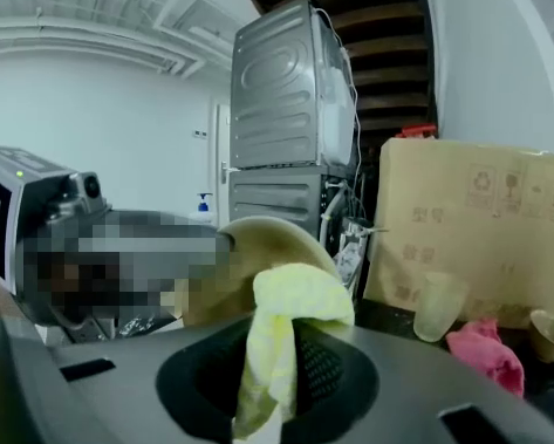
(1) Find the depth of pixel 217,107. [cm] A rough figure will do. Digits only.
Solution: 219
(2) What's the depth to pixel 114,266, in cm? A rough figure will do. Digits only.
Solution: 8
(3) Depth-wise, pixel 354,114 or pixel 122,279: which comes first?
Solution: pixel 122,279
